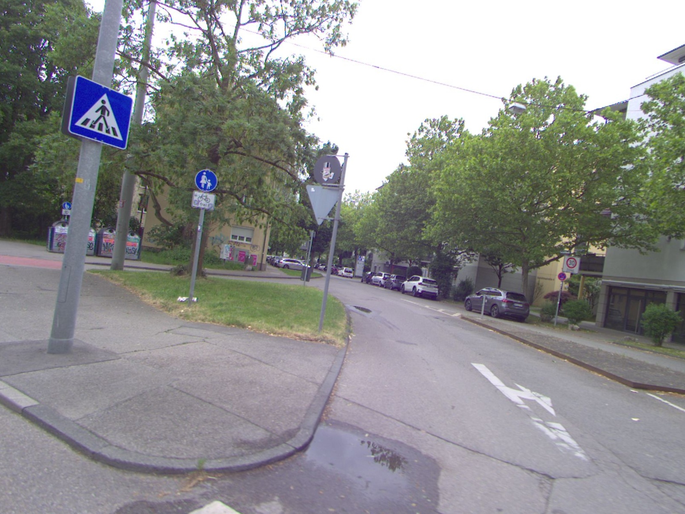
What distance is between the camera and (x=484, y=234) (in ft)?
92.5

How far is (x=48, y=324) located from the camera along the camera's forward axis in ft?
21.6

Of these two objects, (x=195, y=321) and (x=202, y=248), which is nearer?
(x=195, y=321)

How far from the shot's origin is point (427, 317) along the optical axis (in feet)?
55.5

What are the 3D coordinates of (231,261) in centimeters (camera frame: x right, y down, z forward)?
(-796, 33, 3114)

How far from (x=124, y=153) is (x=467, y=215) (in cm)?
2538

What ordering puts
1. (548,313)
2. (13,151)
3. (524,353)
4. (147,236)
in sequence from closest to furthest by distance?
(524,353) → (548,313) → (13,151) → (147,236)

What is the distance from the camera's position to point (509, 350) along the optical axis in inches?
414

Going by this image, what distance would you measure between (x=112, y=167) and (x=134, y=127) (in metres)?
8.98

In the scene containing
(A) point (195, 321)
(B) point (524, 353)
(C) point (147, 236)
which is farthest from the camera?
(C) point (147, 236)

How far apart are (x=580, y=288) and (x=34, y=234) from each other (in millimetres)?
46423

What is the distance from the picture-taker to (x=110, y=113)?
496cm

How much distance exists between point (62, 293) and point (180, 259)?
20.2 m

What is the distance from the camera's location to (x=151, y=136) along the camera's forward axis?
12950mm

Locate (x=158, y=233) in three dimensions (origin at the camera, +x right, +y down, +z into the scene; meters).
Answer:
(-14.71, -1.79, 35.03)

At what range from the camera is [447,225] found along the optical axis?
85.3 ft

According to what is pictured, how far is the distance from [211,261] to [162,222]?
14.2 feet

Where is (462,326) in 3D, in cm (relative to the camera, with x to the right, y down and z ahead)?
(440, 244, 1515)

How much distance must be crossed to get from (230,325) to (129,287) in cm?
539

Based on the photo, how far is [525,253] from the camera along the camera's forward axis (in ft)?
82.0

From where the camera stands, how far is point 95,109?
15.9ft

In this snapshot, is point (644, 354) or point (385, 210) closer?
point (644, 354)

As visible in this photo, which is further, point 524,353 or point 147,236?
point 147,236
